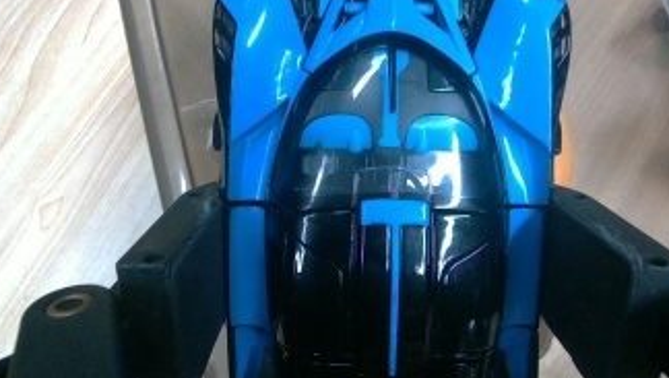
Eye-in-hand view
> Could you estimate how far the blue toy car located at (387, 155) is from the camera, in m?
0.078
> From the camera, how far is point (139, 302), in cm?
6.3
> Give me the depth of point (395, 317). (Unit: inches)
2.9
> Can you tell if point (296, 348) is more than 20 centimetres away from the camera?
No
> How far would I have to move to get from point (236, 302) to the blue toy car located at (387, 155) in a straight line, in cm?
3.8
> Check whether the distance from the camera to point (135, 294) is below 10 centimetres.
Yes
